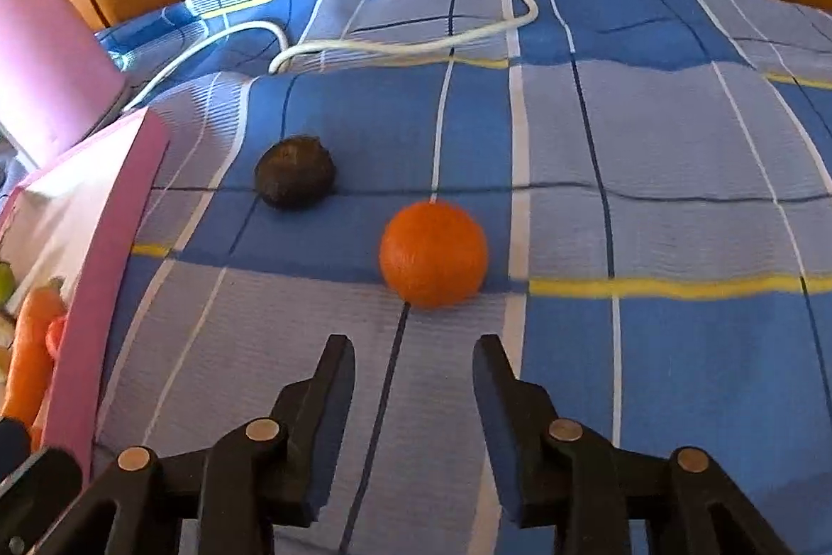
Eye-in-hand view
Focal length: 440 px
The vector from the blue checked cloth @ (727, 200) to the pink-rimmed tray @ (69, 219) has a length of four hundred ten millimetres.
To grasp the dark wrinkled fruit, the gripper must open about thirty-nine millimetres.
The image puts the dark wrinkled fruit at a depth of one hundred ninety-nine millimetres.
